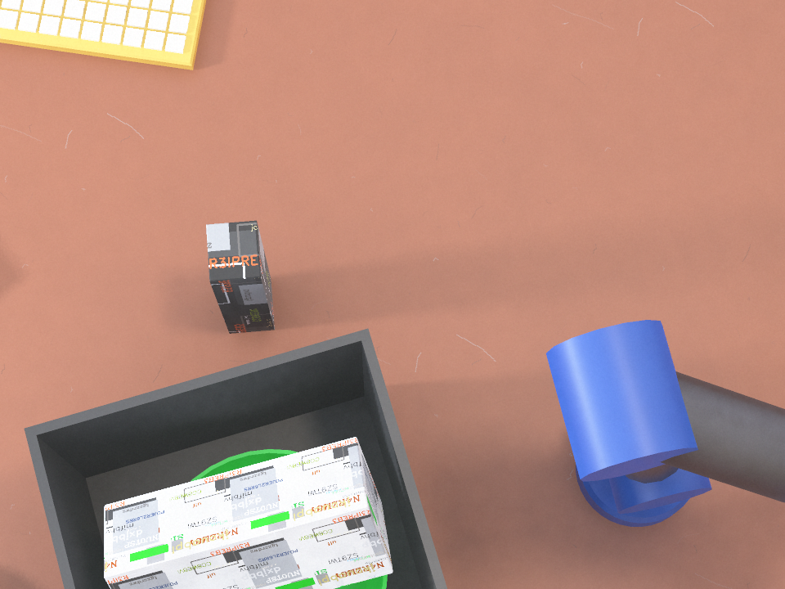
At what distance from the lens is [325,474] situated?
1239 mm

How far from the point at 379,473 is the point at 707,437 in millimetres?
439

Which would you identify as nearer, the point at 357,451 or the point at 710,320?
the point at 357,451

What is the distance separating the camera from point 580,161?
5.107 ft

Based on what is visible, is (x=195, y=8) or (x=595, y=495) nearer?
(x=595, y=495)

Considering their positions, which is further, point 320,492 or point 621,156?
point 621,156

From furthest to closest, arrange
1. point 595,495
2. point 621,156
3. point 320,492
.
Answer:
point 621,156, point 595,495, point 320,492

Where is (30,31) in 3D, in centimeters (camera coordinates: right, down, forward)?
(-32.3, -23.4, 156.8)

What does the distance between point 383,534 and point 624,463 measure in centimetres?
24.4

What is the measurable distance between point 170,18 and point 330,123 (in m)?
0.172

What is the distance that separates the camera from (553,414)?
1501mm

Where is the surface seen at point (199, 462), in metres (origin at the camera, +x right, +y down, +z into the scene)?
(-0.163, 0.142, 1.486)

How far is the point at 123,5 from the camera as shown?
1.576 m

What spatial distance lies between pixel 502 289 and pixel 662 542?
0.838ft

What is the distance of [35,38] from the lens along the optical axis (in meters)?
1.568

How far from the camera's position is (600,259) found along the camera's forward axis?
1535 mm

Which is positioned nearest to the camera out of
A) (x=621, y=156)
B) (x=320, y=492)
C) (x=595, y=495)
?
(x=320, y=492)

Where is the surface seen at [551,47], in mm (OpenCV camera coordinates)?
(143, -222, 1583)

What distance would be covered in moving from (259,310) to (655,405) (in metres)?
0.458

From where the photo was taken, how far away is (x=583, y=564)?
57.88 inches

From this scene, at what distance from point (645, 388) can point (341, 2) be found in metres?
0.638

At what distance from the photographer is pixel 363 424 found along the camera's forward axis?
4.904ft

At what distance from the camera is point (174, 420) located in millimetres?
1367
